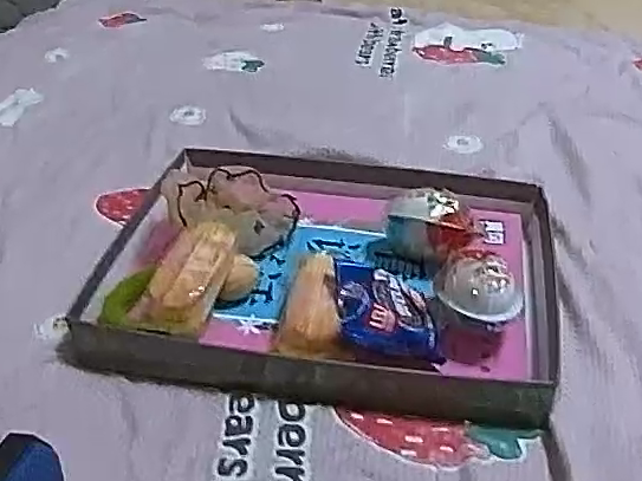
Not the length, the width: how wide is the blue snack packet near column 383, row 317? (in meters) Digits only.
0.06
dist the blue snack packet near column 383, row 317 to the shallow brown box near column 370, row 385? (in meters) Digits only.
0.04
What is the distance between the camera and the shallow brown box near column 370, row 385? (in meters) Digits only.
0.41
